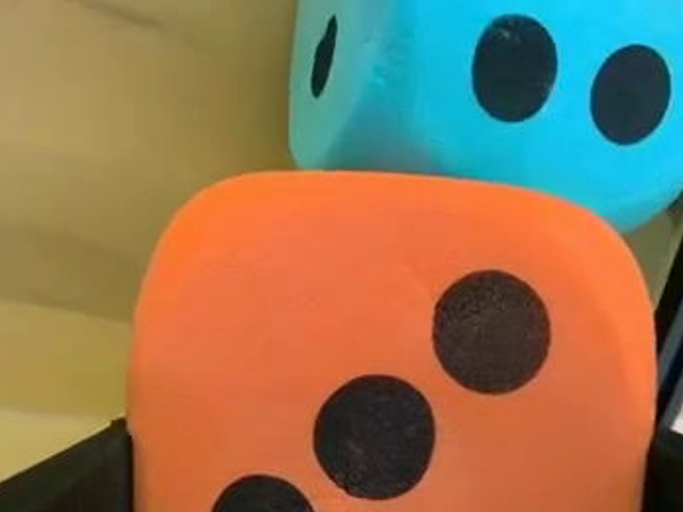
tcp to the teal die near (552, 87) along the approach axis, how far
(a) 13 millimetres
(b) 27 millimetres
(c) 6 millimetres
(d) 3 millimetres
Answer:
b
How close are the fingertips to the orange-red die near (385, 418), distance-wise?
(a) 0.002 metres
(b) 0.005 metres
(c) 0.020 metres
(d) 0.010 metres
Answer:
c
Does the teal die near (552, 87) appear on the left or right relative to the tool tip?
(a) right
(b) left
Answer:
a
